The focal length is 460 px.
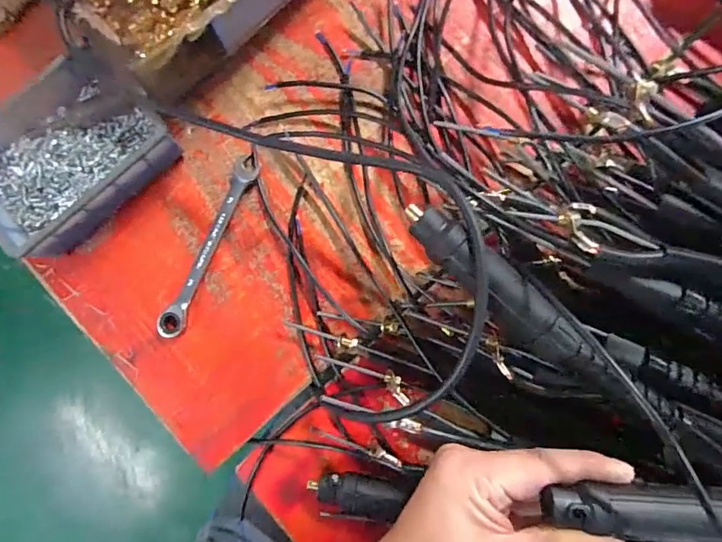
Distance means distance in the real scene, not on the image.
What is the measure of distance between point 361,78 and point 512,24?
12.0 cm

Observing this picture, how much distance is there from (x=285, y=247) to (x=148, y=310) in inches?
4.78

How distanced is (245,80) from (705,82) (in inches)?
13.28

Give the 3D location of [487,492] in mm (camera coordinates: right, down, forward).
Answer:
(66, 117, 247)

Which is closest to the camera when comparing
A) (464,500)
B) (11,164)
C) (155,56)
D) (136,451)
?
(464,500)

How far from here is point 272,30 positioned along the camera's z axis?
0.371 metres

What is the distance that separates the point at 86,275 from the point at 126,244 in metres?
0.041

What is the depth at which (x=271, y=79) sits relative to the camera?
367mm

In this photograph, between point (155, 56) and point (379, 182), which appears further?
point (379, 182)

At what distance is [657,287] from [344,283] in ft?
0.651

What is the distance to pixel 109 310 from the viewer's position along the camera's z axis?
13.91 inches

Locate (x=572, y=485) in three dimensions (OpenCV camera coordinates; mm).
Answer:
(110, 113, 249)

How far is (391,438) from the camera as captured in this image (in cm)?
35.0

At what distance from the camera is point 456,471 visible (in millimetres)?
251

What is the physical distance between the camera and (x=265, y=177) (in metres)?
0.357

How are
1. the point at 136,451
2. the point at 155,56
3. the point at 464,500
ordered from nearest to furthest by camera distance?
1. the point at 464,500
2. the point at 155,56
3. the point at 136,451

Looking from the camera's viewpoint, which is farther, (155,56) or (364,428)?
(364,428)

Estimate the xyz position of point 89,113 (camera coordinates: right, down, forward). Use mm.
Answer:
(-210, -122, 338)

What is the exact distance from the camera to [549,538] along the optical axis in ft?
0.801

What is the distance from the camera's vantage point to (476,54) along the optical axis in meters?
0.365

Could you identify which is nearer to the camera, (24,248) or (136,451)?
(24,248)

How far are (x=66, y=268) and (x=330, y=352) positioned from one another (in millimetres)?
226

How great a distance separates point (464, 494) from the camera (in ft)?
0.809
